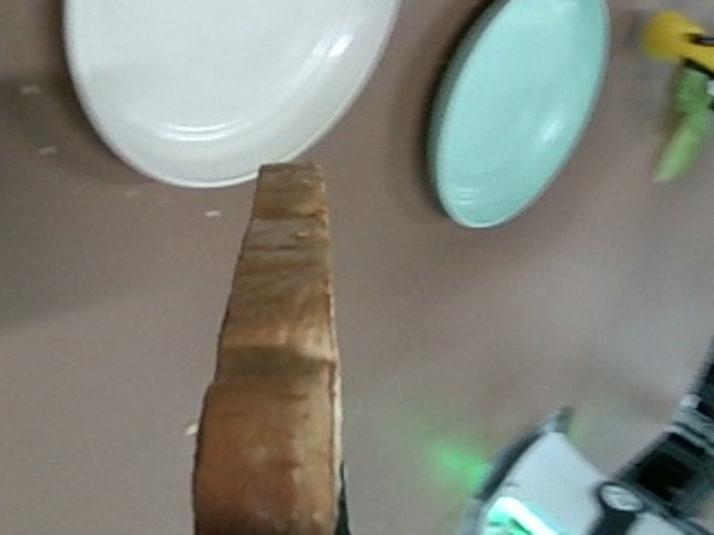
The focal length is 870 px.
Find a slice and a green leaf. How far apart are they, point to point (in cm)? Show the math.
Slice: at (273, 395), depth ~ 12.1 cm
Green leaf: at (686, 105), depth ~ 92.7 cm
Difference in the image plane ~ 39.6 cm
Depth difference = 92.7 - 12.1 = 80.6 cm
Distance = sqrt(difference in the image plane**2 + depth difference**2) = sqrt(39.6**2 + 80.6**2) = 89.8 cm
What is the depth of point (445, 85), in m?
0.576
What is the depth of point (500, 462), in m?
0.995
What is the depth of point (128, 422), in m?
0.498
